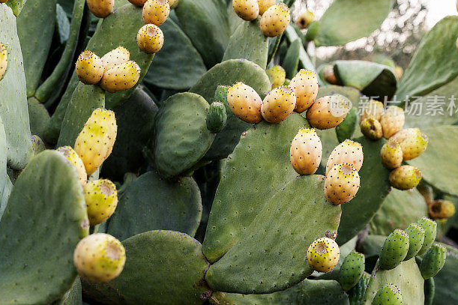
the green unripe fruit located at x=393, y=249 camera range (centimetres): 106.2
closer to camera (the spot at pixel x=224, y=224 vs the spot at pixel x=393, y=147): spot at pixel x=224, y=224
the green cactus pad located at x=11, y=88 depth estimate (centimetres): 106.3
